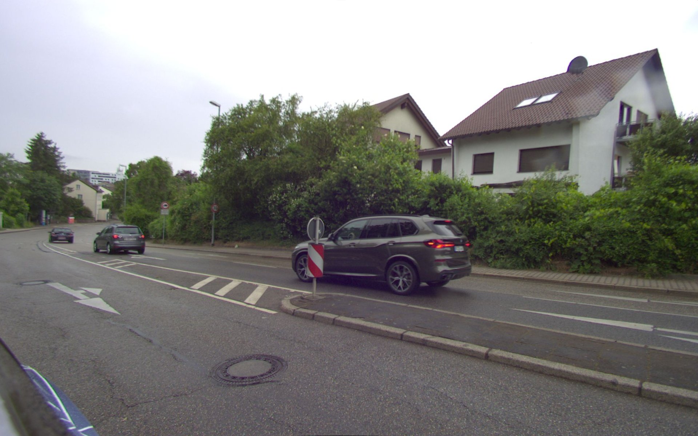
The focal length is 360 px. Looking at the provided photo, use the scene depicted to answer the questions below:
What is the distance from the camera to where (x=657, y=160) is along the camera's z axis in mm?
11205

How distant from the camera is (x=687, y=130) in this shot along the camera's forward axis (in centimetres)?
1263

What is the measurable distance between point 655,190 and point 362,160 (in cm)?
1121

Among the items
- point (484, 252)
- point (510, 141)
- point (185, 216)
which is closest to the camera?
point (484, 252)

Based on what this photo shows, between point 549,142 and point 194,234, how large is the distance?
25.2m

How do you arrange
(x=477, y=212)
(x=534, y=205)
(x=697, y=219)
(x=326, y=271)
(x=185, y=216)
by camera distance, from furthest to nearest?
1. (x=185, y=216)
2. (x=477, y=212)
3. (x=534, y=205)
4. (x=697, y=219)
5. (x=326, y=271)

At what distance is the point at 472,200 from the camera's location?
15.0 metres

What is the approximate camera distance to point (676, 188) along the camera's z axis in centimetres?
1022

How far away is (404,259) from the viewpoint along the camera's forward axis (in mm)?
7801

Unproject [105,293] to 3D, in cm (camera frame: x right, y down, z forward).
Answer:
(-538, 167, 819)

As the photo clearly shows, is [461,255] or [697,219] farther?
[697,219]

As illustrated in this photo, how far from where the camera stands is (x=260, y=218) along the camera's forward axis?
24.6 m

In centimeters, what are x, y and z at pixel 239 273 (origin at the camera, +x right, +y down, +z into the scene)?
(-337, 179, 1173)

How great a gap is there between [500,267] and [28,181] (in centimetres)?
10015

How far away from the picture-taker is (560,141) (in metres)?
20.0

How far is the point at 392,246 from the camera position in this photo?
26.6 ft

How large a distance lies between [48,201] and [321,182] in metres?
87.8

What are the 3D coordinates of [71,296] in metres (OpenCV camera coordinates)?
(-5.72, 1.64, 7.62)

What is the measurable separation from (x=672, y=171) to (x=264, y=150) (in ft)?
62.7

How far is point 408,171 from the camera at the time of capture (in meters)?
16.6

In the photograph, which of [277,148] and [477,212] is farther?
[277,148]

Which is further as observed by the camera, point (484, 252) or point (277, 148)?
point (277, 148)

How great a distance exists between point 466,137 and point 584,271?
51.1 feet
